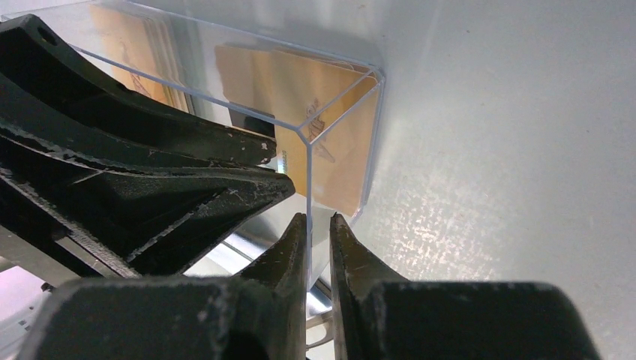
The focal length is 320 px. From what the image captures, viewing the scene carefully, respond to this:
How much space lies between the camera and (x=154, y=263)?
14.5cm

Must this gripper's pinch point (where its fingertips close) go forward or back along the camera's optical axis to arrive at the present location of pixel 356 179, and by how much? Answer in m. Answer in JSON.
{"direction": "forward", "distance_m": 0.026}

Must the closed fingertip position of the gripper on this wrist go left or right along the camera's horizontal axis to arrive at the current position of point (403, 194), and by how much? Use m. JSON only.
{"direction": "right", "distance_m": 0.044}

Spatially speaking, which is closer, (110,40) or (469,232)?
(469,232)

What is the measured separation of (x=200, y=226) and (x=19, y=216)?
63 millimetres

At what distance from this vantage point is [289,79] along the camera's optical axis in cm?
16.1

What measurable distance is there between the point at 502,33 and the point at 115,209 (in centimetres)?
15.7

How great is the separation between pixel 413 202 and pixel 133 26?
0.20 metres

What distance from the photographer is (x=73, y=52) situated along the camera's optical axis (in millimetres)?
132

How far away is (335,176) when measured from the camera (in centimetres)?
18.0

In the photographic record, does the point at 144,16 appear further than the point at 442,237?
Yes

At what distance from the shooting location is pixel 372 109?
5.82 inches

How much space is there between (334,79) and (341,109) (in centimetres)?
1.4

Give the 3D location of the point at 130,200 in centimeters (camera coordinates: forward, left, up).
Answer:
(12.8, 7.6, -0.8)

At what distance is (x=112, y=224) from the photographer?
127mm

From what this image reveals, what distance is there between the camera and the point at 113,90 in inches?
5.42

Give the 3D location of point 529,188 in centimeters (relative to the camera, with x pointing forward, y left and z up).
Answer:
(13.2, -8.6, -0.3)

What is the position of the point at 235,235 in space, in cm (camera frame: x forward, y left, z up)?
(28.5, 7.5, -4.8)

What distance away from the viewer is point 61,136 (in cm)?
9.7

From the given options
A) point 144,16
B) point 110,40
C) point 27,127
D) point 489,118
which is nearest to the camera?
point 27,127

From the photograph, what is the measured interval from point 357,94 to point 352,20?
30 mm

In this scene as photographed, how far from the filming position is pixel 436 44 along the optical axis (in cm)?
12.0

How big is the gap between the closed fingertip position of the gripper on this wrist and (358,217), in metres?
0.05

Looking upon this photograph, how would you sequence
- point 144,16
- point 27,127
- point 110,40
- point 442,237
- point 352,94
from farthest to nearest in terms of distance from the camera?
point 110,40 > point 144,16 > point 442,237 > point 352,94 > point 27,127

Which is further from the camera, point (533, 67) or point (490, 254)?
point (490, 254)

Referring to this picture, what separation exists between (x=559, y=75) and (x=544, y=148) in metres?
0.03

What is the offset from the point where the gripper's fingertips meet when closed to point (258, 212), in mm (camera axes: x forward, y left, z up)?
(12, 31, 2)
